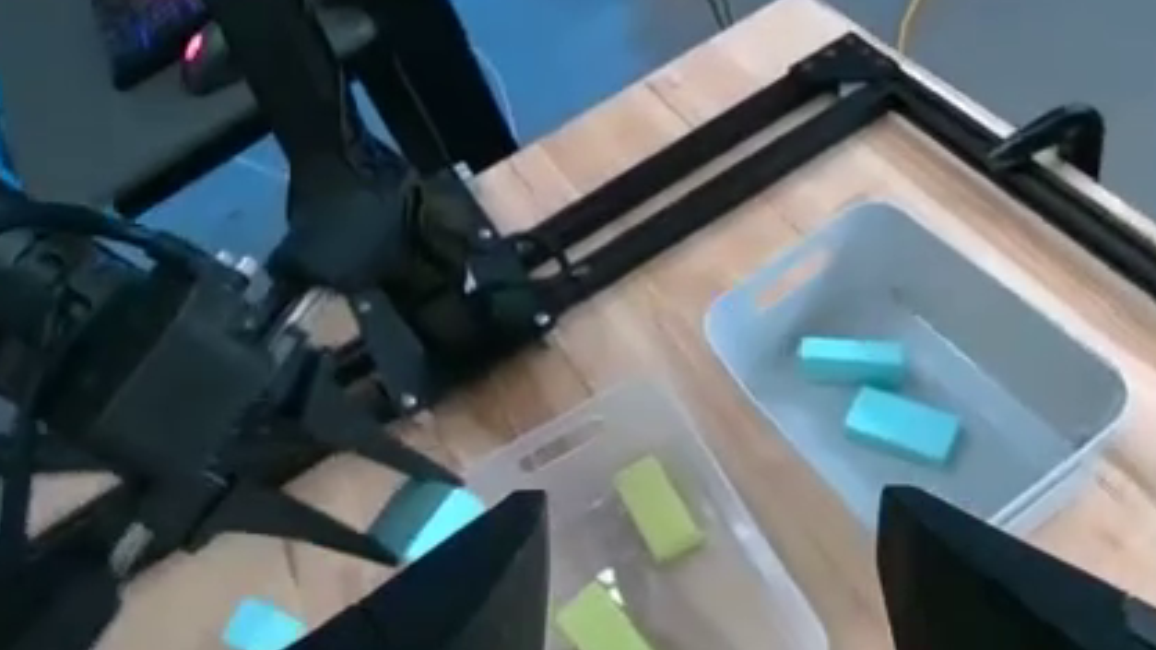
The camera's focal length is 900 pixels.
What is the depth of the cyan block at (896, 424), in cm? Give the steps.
Real size ≈ 6.1 cm
Opposite edges: (849, 409), (954, 444)
Size in pixels = √((954 - 849)² + (444 - 409)²) = 111 px
Distance from the camera = focal length · real size / size in pixels = 900 · 6.1 / 111 = 49.5 cm
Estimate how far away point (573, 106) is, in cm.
220.5
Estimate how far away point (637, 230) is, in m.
0.664
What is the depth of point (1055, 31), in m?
1.935
